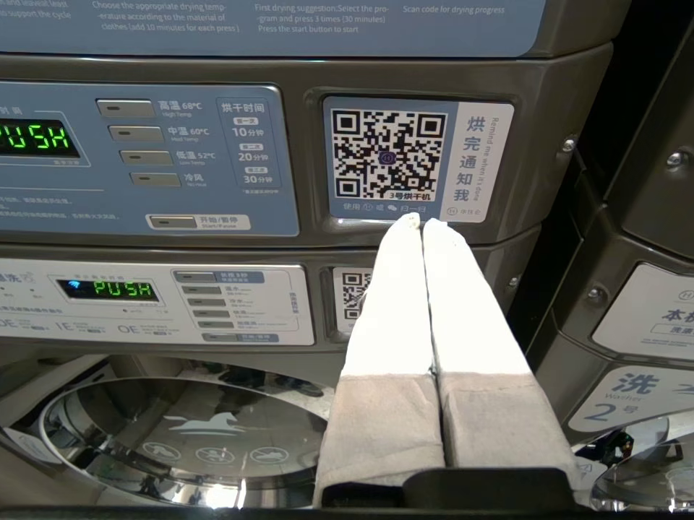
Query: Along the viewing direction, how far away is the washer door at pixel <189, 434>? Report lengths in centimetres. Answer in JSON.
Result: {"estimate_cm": 62.5}
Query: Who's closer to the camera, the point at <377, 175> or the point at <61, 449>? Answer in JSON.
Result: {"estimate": "point at <377, 175>"}
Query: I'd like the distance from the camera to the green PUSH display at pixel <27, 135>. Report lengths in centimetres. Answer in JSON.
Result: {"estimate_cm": 26.2}
